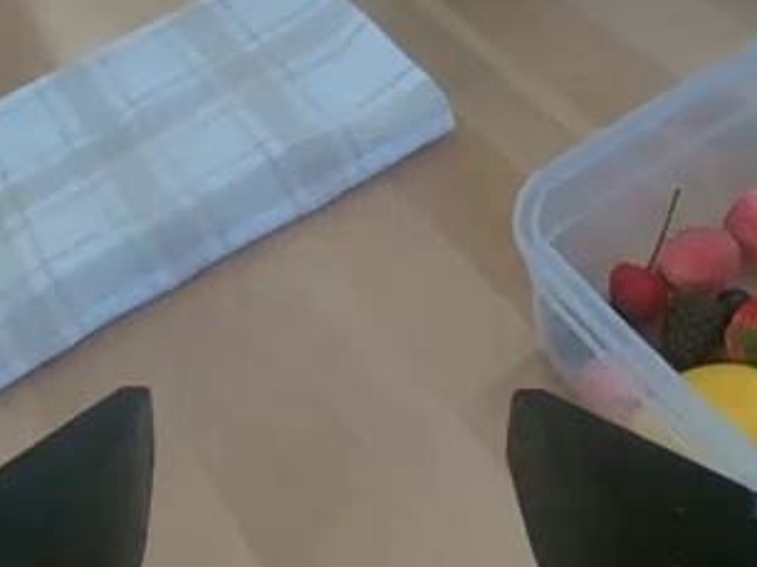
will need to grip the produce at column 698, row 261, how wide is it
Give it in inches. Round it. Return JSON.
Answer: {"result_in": 1}
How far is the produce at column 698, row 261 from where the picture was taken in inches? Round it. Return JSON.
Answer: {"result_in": 12}
